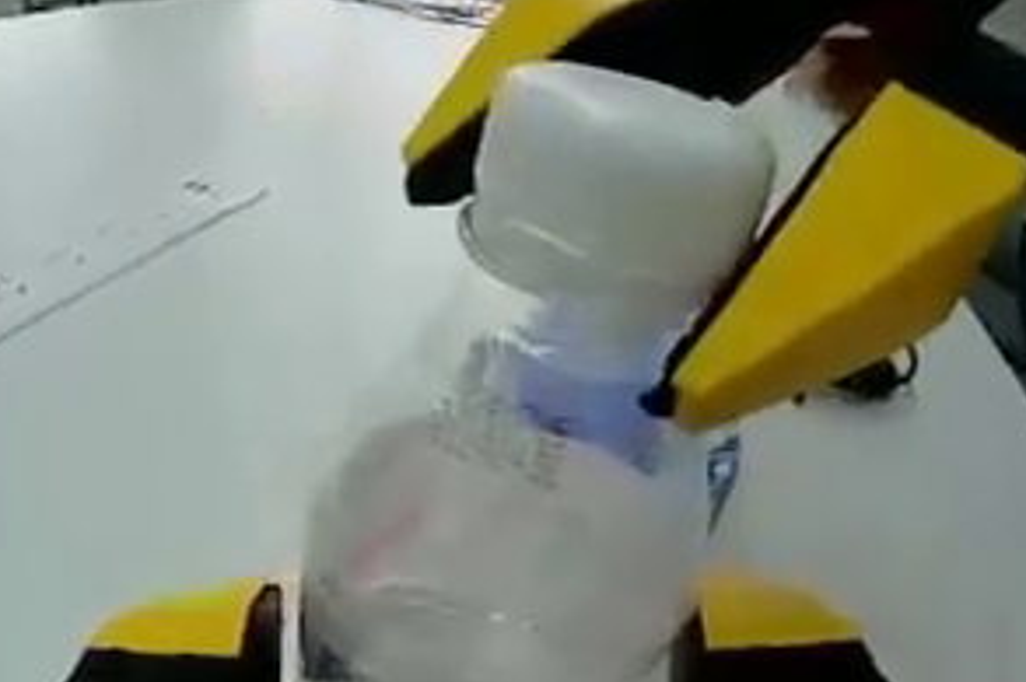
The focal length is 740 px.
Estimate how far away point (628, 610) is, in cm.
8.2
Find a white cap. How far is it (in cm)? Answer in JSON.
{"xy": [621, 183], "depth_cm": 7.0}
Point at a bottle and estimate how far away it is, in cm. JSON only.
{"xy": [505, 533], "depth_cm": 7.8}
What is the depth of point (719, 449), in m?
0.312
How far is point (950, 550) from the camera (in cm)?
27.6
